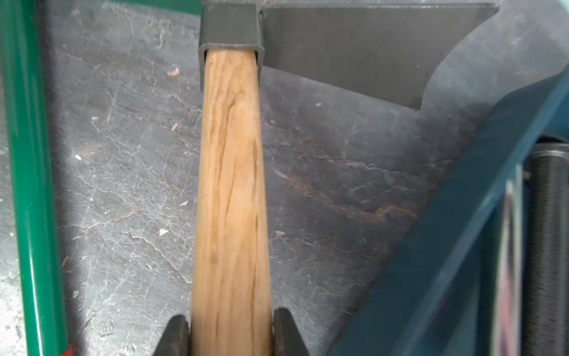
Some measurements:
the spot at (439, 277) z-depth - 8.1 inches.
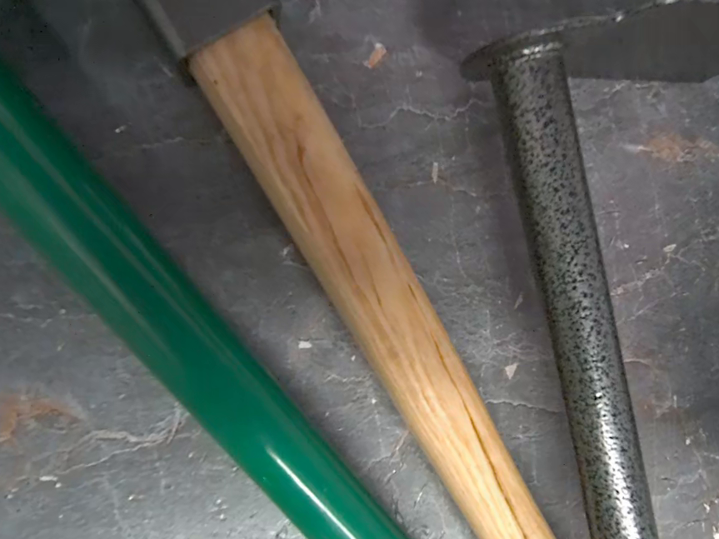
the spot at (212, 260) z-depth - 6.8 inches.
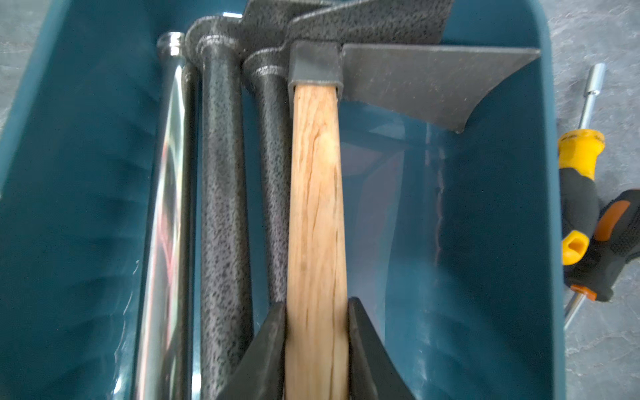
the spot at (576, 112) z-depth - 8.3 inches.
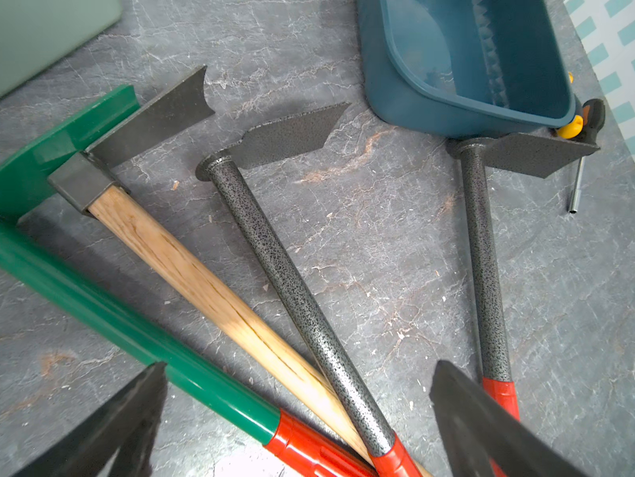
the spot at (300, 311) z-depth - 7.5 inches.
